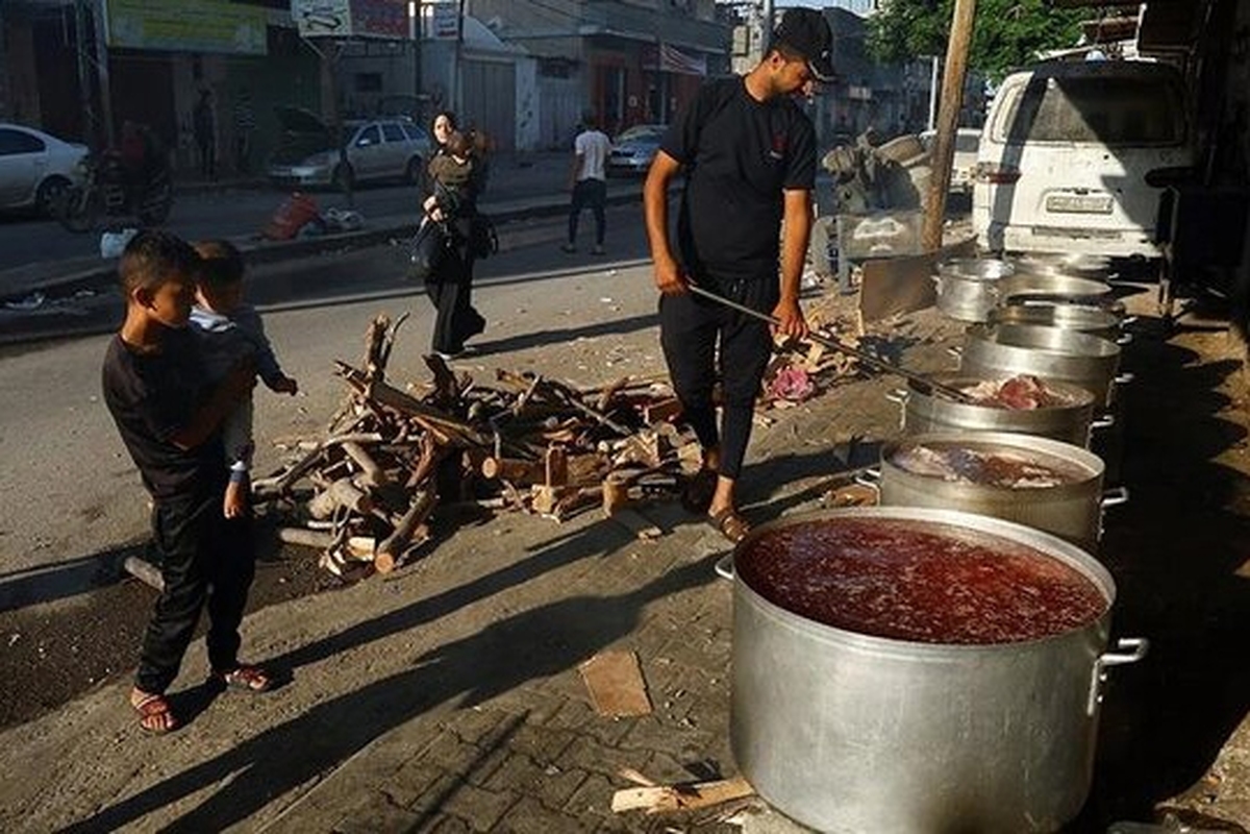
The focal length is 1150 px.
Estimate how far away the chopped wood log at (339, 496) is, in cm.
559.4
